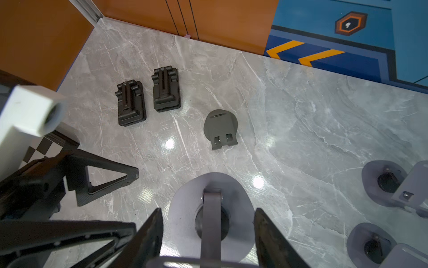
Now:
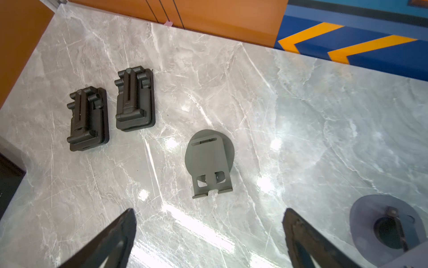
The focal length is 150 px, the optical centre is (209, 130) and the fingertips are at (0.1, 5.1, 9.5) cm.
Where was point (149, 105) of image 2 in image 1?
[177, 93]
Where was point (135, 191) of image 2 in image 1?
[168, 152]
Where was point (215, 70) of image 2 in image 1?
[223, 69]
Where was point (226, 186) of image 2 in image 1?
[233, 143]
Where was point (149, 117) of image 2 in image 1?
[177, 101]
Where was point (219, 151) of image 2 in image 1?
[229, 121]
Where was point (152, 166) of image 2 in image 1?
[180, 134]
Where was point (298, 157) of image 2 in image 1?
[279, 125]
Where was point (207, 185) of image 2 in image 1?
[220, 143]
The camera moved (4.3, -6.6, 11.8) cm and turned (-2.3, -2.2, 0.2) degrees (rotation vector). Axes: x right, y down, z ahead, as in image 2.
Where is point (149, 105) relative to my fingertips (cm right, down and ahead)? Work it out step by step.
Same point in image 1: (177, 93)
Lens distortion: small
With the camera's turn undone = (177, 93) rotated by (2.3, 2.2, -0.2) degrees = (183, 87)
Disparity in x = 183 − 149 = 34 px
Pixels from centre = 183 − 209 = -26 px
Depth = (focal length × move right − pixels from centre × move ahead) ÷ disparity = (150 × 4.3 − (-26) × 11.8) ÷ 34 = (645 − (-306.8)) ÷ 34 = 951.8 ÷ 34 = 28.0 cm
Right of the camera ≈ -11.1 cm
Down from the camera ≈ -4.3 cm
From the fingertips = (right, down, depth) − fingertips = (-11.1, -4.3, 28.0) − (0.1, 5.1, 9.5) = (-11.2, -9.4, 18.5) cm
Between the fingers? no
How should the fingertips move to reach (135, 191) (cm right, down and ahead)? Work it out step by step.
Same point in image 1: (168, 152)
Lens distortion: small
With the camera's turn undone = (168, 152) rotated by (2.3, 2.2, -0.2) degrees = (174, 146)
Disparity in y = 146 − 191 = -45 px
Pixels from centre = 146 − 130 = 16 px
Depth = (focal length × move down − pixels from centre × move ahead) ÷ disparity = (150 × (-6.6) − 16 × 11.8) ÷ (-45) = (-990 − 188.8) ÷ (-45) = -1178.8 ÷ (-45) = 26.2 cm
Right of the camera ≈ -12.8 cm
Down from the camera ≈ 9.9 cm
From the fingertips = (right, down, depth) − fingertips = (-12.8, 9.9, 26.2) − (0.1, 5.1, 9.5) = (-12.9, 4.8, 16.7) cm
Between the fingers? no
